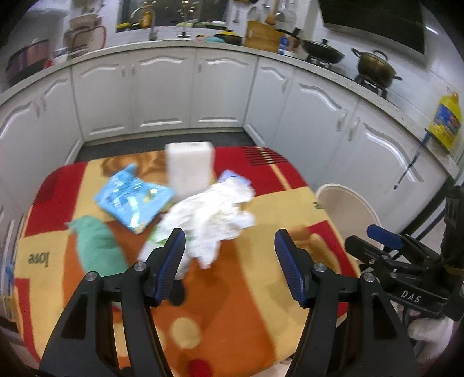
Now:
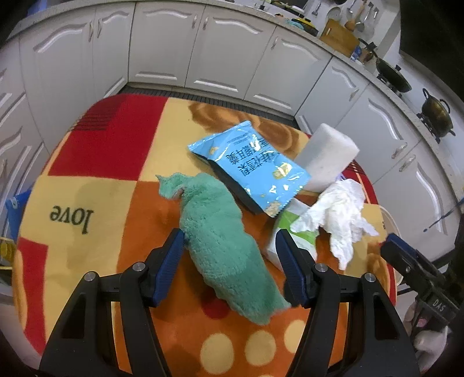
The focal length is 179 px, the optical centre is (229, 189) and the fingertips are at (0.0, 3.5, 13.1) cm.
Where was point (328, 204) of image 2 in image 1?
[185, 211]
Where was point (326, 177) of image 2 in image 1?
[196, 185]
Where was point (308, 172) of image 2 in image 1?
[174, 188]
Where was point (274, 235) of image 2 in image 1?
[144, 246]
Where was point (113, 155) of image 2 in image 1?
[56, 215]
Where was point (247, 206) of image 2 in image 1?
[129, 229]
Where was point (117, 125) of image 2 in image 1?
[57, 194]
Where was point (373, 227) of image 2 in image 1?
[251, 218]
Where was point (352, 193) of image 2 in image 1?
[233, 190]
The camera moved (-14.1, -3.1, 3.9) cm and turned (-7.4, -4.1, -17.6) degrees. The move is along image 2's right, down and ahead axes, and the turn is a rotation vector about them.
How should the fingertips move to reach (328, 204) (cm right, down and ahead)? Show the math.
In image 1: (185, 211)
Lens distortion: too large to triangulate
Depth ≈ 16.3 cm
Right of the camera ≈ 10.1 cm
Down from the camera ≈ 1.6 cm
Offset = (right, down, depth) − fingertips = (10.1, 1.6, 16.3) − (0.0, 3.5, 13.1) = (10.1, -1.9, 3.2) cm
Would closing now pinch that exact spot? no
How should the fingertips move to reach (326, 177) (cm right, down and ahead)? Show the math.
In image 1: (196, 185)
Lens distortion: too large to triangulate
Depth ≈ 20.1 cm
Right of the camera ≈ 12.2 cm
Down from the camera ≈ -1.6 cm
Offset = (right, down, depth) − fingertips = (12.2, -1.6, 20.1) − (0.0, 3.5, 13.1) = (12.2, -5.1, 7.0) cm
Would closing now pinch that exact spot? no
